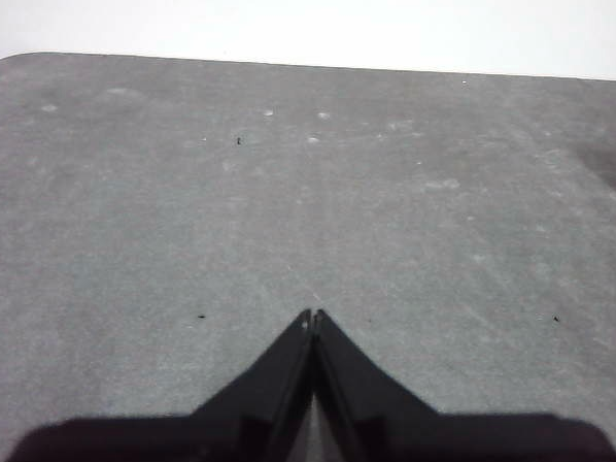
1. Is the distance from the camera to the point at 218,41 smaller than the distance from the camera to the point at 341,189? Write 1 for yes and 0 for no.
0
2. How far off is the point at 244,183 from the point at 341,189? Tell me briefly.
Roughly 8.4 centimeters.
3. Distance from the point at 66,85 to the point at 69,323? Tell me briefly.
Close to 40.9 centimeters.
